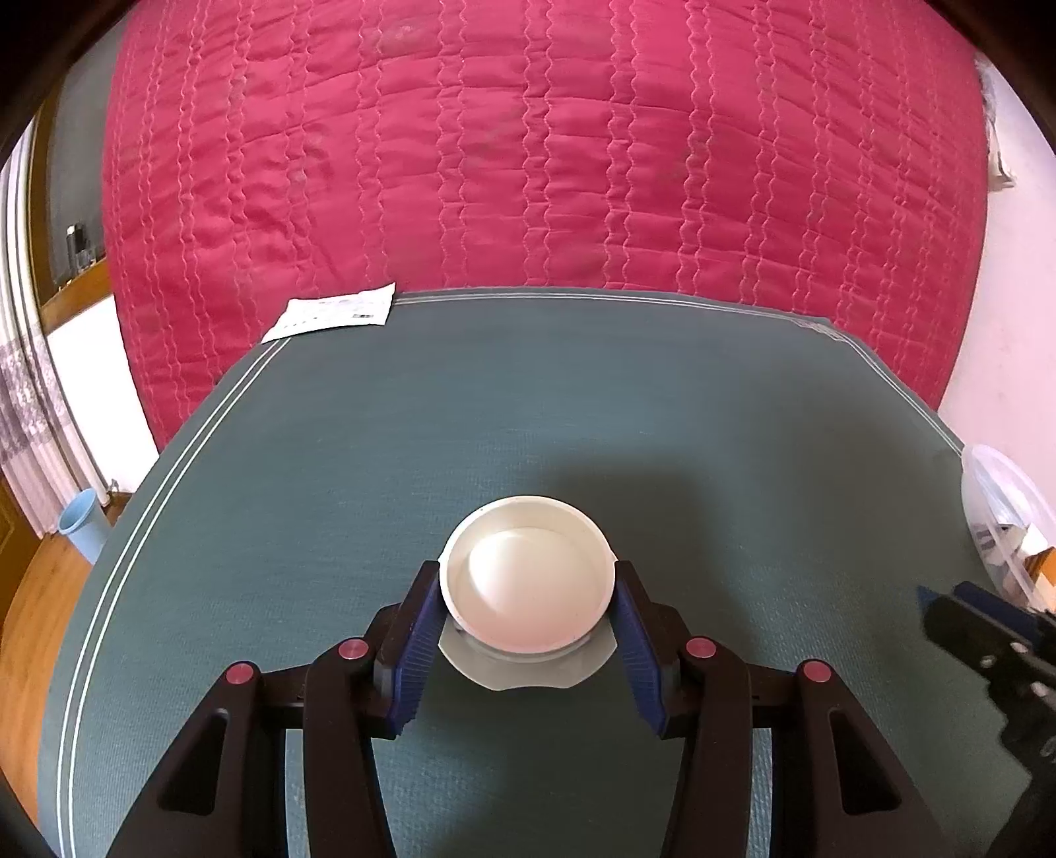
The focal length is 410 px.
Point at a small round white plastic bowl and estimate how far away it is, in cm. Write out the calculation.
Pixel: (526, 570)
Endpoints: (439, 576), (614, 576)
Size in the image = 614 - 439 = 175 px
Real size ≈ 4.9 cm
Depth = focal length × real size / size in the image = 410 × 4.9 / 175 = 11.5 cm
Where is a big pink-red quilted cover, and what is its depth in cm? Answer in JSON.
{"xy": [767, 153], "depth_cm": 34.4}
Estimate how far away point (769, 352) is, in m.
0.357
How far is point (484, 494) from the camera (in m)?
0.202
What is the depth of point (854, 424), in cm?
26.8
